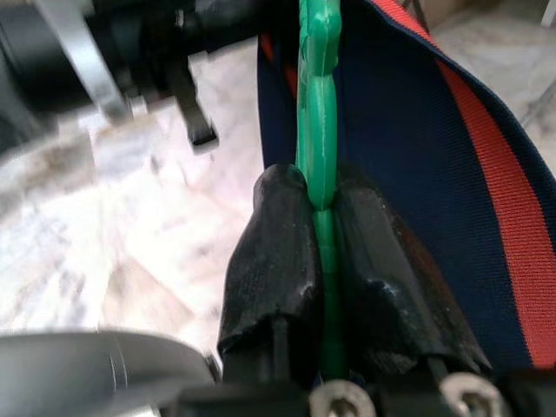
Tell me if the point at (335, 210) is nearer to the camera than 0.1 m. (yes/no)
yes
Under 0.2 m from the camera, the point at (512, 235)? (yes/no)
yes
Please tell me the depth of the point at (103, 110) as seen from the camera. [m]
0.149 m
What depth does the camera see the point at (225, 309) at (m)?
0.063 m
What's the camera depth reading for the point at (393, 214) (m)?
0.067 m
